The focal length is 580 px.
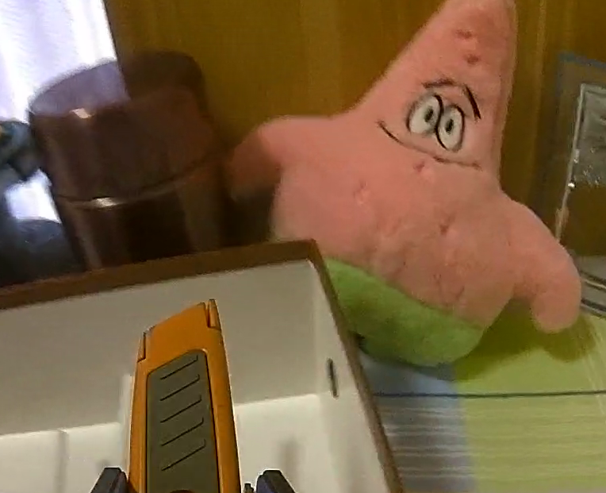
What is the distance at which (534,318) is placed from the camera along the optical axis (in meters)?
0.360

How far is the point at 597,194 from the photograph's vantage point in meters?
0.393

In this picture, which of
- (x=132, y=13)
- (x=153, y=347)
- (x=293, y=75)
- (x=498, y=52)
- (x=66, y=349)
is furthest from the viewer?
(x=293, y=75)

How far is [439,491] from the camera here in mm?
307

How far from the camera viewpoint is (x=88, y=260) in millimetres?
359

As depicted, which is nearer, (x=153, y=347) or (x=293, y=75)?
(x=153, y=347)

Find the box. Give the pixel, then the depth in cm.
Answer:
(51, 363), 31.3 cm

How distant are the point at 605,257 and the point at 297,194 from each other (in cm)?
23.6

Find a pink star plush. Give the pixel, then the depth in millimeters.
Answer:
(432, 189), 325 millimeters

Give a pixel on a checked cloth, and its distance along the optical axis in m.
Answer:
[591, 451], 0.321 m

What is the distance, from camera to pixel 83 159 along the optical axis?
31.9 centimetres

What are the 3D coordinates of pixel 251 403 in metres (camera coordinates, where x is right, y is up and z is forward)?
(-0.031, -0.098, 0.362)

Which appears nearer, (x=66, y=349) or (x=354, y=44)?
(x=66, y=349)

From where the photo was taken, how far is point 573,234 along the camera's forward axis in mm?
412

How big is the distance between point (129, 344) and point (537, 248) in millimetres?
248

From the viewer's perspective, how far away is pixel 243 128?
0.417 m

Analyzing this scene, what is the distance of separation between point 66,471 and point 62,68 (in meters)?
1.147

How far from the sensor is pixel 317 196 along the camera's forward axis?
347 mm

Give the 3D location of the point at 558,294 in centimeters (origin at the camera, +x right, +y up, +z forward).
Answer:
(16.1, -2.5, 34.8)

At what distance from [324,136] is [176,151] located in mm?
94
